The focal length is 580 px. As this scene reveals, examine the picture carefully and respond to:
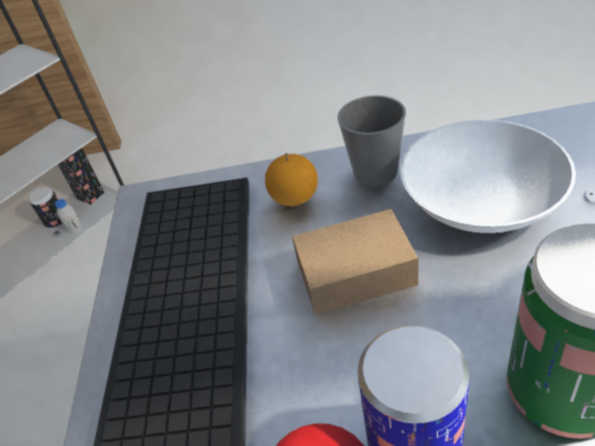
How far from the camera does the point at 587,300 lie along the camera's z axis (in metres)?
0.355

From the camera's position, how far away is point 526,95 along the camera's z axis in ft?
6.408

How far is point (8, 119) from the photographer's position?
1969 mm

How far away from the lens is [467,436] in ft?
1.512

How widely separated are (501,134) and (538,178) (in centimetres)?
7.1

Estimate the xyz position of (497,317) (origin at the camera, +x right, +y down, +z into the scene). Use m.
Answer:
(0.186, 0.087, 0.536)

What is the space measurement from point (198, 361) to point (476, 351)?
9.86 inches

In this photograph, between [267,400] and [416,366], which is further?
[267,400]

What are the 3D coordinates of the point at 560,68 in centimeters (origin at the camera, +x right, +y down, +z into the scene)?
(92.5, -54.5, 203.8)

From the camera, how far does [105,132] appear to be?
2038 millimetres

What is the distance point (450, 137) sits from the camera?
68.2 cm

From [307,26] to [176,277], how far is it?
7.156 ft

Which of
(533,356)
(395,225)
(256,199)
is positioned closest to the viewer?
(533,356)

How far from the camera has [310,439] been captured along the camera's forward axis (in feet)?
1.316

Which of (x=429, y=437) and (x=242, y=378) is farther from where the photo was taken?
(x=242, y=378)

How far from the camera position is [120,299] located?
2.045ft

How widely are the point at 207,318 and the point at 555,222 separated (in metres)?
0.373
